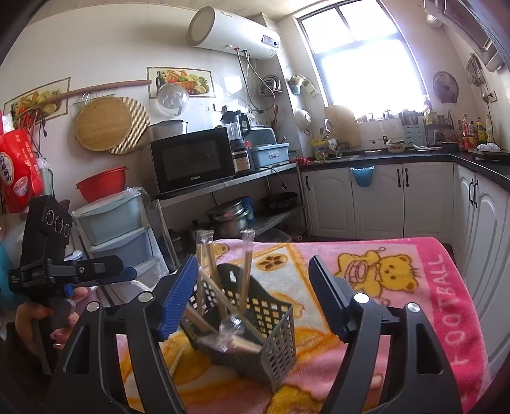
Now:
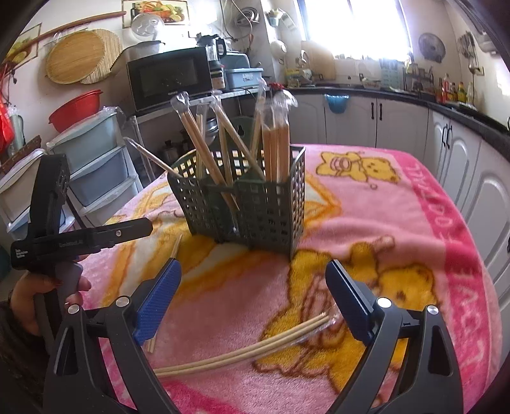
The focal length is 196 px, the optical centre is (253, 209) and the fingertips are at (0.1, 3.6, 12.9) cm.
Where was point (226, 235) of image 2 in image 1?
[220, 360]
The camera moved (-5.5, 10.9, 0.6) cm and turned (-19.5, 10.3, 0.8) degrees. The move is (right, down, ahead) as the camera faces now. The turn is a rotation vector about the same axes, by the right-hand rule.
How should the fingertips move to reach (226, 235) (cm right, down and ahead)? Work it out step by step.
In image 1: (220, 360)
Lens distortion: too large to triangulate
Estimated depth ≈ 27.9 cm
Right of the camera = (x − centre x) × depth / focal length = (226 − 253) × 27.9 / 196 = -3.8 cm
Down from the camera = (y − centre y) × depth / focal length = (235 − 209) × 27.9 / 196 = 3.7 cm
Offset = (right, down, depth) − fingertips = (-3.8, 3.7, 27.9) − (0.1, 3.6, 12.9) = (-3.9, 0.1, 15.0) cm
Between the fingers? no
